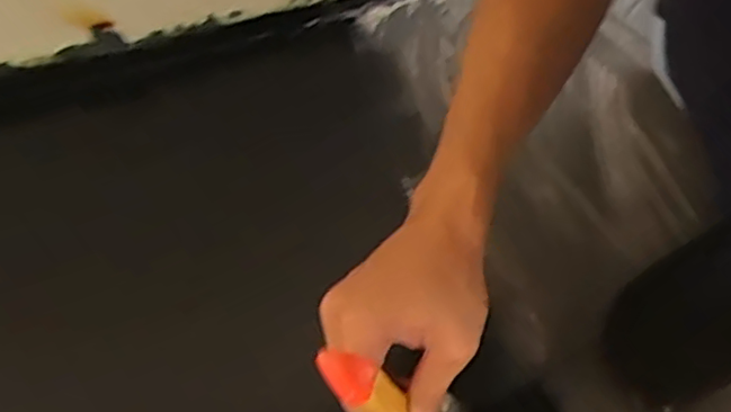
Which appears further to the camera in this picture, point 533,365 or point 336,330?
point 533,365

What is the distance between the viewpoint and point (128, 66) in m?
0.655

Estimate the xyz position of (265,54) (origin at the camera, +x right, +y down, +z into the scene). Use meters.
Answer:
(-0.093, -0.144, 0.676)

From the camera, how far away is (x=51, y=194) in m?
0.713

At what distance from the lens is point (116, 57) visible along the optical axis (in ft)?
2.121

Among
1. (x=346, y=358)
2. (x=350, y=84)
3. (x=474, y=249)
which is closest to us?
(x=346, y=358)

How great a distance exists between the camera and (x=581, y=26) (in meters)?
0.427

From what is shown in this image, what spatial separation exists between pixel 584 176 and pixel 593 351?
16.4cm

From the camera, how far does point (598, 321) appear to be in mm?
493

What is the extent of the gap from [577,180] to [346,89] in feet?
0.898

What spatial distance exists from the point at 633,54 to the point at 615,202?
0.167 meters

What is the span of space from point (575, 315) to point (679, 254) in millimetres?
93

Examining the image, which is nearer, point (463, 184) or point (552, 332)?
point (463, 184)

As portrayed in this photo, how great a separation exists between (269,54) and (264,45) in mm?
12

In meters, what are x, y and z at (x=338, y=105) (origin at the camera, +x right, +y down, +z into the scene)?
(-0.027, -0.107, 0.743)

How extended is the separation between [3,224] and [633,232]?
60.0cm

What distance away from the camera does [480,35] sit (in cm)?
41.0

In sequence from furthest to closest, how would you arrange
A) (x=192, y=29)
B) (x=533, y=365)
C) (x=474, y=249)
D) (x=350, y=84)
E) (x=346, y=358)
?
(x=350, y=84), (x=192, y=29), (x=533, y=365), (x=474, y=249), (x=346, y=358)

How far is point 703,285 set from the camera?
48.2 cm

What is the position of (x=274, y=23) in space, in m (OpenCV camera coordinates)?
(-0.082, -0.169, 0.655)

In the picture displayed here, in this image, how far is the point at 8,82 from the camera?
2.075 ft

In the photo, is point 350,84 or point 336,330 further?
point 350,84

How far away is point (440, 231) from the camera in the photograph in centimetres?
37.3
